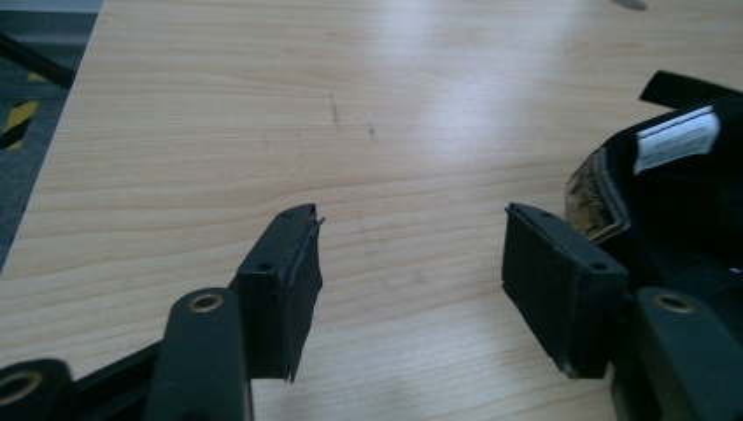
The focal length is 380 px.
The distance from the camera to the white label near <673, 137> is 0.139 meters.
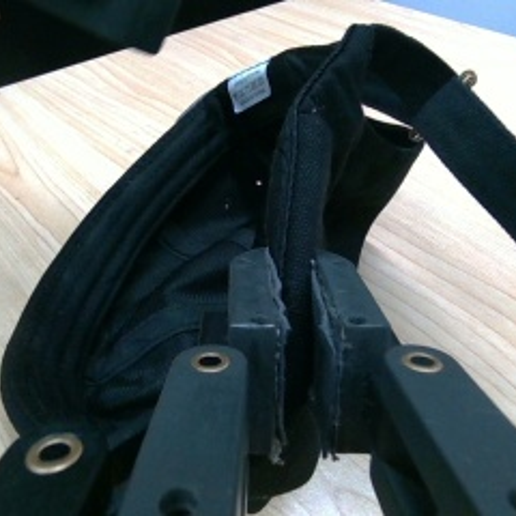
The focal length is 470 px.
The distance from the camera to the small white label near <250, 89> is 0.223 meters.
